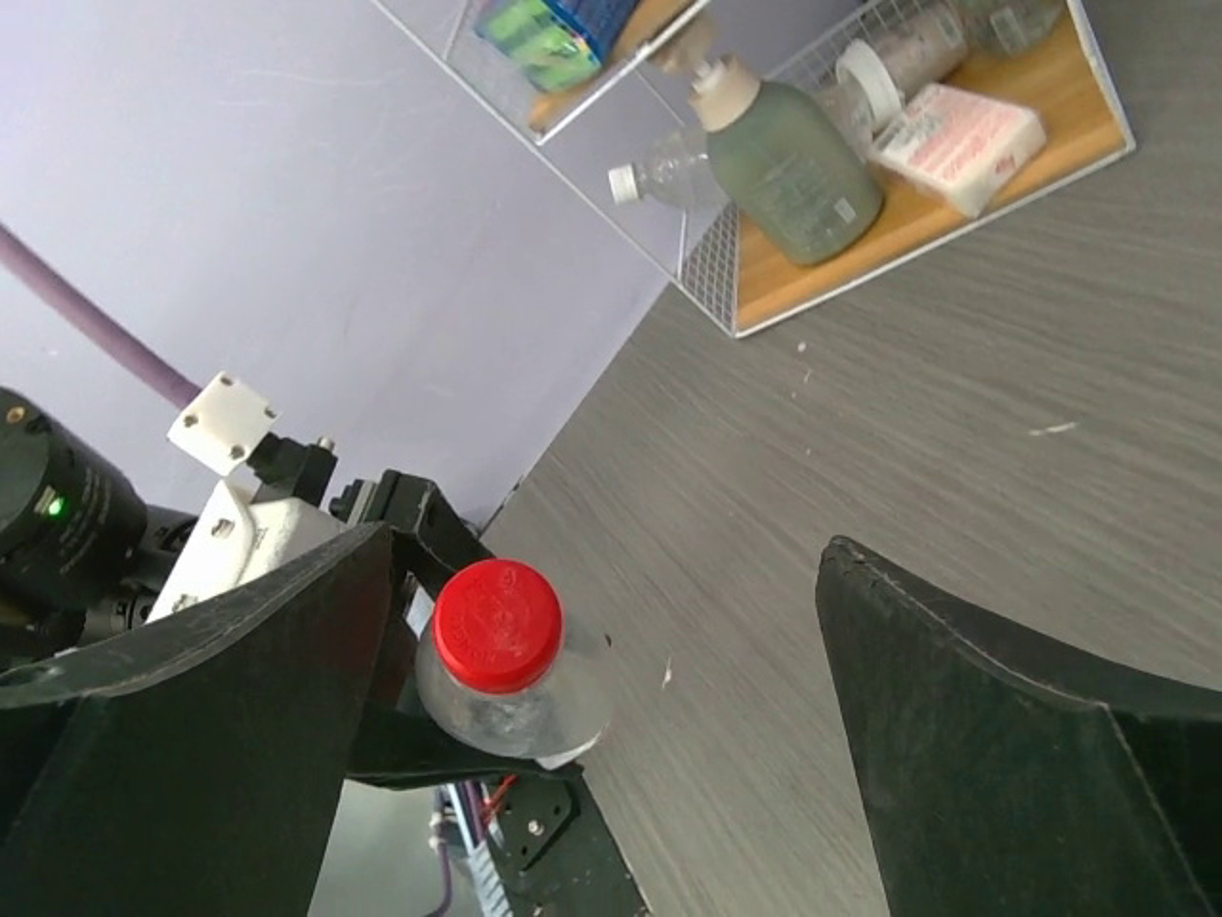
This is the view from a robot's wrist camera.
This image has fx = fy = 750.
Pick the larger one by real-world size: the bottle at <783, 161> or the red cap at <499, 619>. -> the bottle
If the bottle stays put, which way does the red cap at <499, 619> go to reach it, right or left? -> right
Which vertical direction in the frame gets the bottle over to the red cap at <499, 619>? -> down
